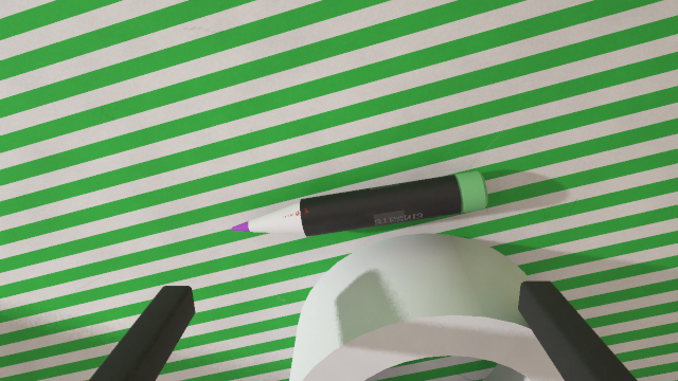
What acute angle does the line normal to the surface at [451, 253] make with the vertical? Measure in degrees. approximately 90°
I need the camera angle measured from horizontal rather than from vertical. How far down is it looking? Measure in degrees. approximately 67°
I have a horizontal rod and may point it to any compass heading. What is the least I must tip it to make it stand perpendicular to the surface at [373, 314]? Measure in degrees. approximately 0°
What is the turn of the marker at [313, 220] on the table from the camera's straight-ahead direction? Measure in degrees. approximately 77°
